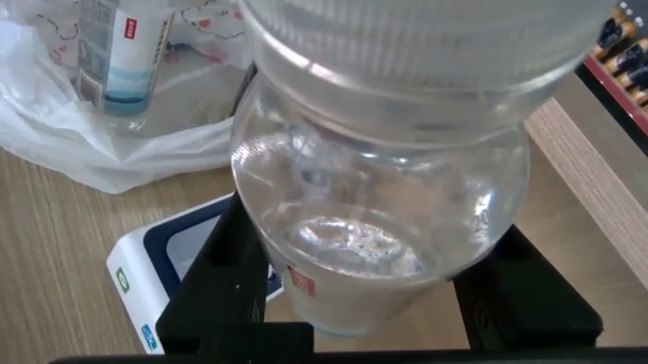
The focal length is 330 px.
1. What's the depth to the surface at <127, 322>?
I'd say 0.236 m.
2. Roughly how far is the surface at <218, 114> from the surface at <547, 237> in the actual scene?
It comes to 0.399 m.
3. For this image, determine the depth of the surface at <83, 189>.
The camera is 0.269 m from the surface at <83, 189>.
4. Tell me the distance between the surface at <83, 189> and the surface at <90, 211>.
Just about 0.021 m.
5. how far away is the surface at <218, 114> from the camera in this shot
Roughly 0.387 m from the viewpoint.
